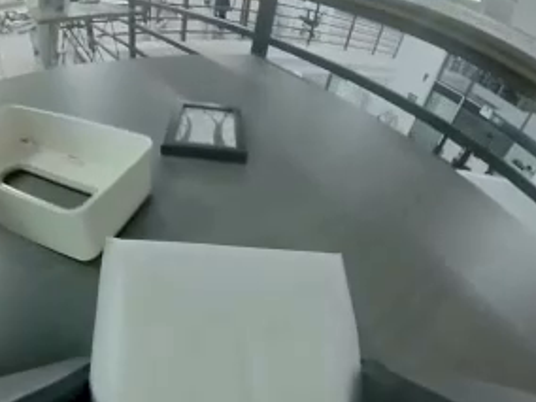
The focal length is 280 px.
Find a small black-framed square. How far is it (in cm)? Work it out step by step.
Position in the image: (202, 133)
Endpoints: (168, 127), (242, 135)
Apparent span = √((242 - 168)² + (135 - 127)²) = 74 px
Physical span ≈ 10.9 cm
Distance = focal length × physical span / apparent span = 280 × 10.9 / 74 = 41.2 cm
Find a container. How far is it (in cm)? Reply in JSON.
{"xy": [63, 221], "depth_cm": 20.4}
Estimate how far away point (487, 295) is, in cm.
28.9
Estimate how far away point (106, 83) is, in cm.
52.6
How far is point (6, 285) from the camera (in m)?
0.207
